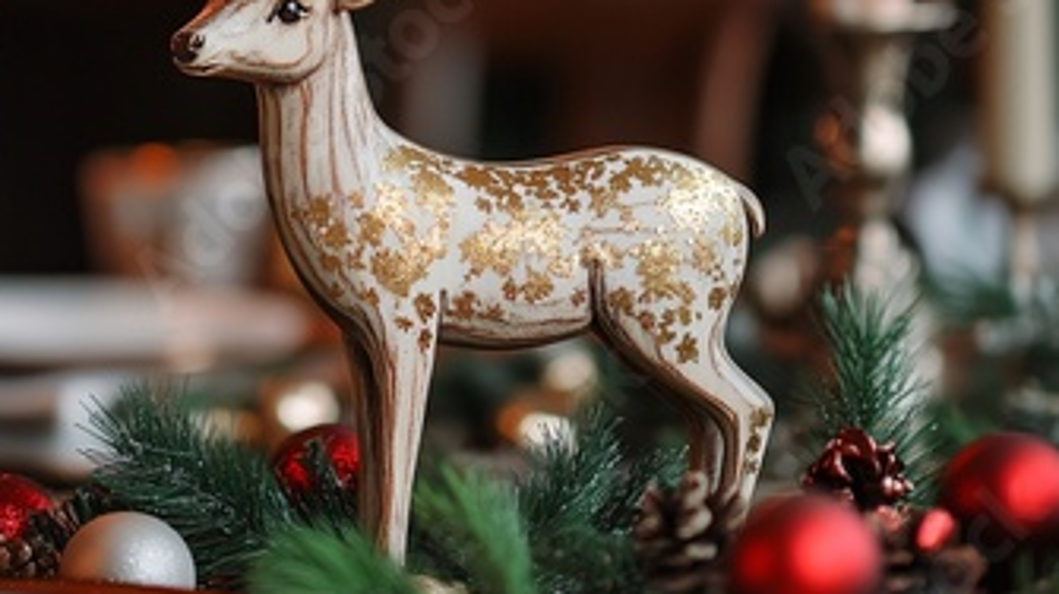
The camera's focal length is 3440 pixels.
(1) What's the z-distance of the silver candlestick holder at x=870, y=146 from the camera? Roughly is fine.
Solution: 155cm.
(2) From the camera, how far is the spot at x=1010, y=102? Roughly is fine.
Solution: 176cm.
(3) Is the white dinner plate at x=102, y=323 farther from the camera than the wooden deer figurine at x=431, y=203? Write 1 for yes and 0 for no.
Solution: 1
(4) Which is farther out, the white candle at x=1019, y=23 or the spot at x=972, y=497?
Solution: The white candle at x=1019, y=23.
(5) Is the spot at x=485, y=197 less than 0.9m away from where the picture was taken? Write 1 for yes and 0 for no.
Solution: 0
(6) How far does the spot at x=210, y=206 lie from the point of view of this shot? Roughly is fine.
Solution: 208cm.
